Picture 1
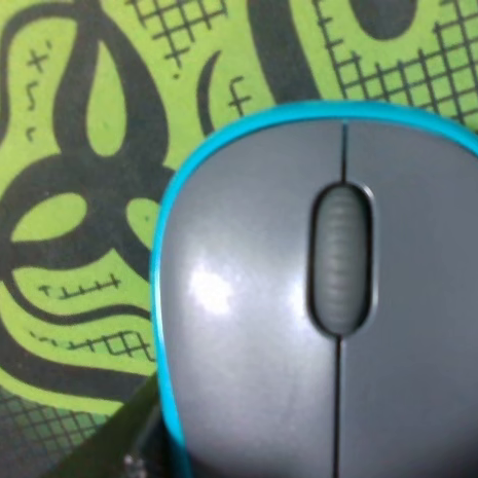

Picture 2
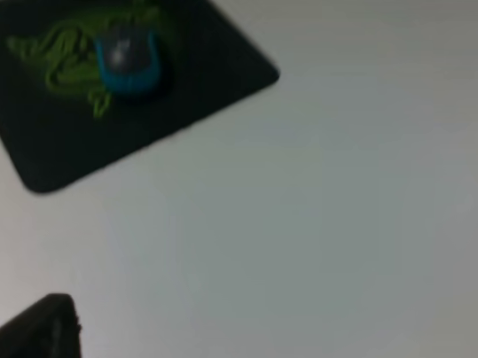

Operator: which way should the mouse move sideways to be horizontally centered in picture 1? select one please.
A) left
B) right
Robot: A)
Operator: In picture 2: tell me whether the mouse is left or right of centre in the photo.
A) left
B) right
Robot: A)
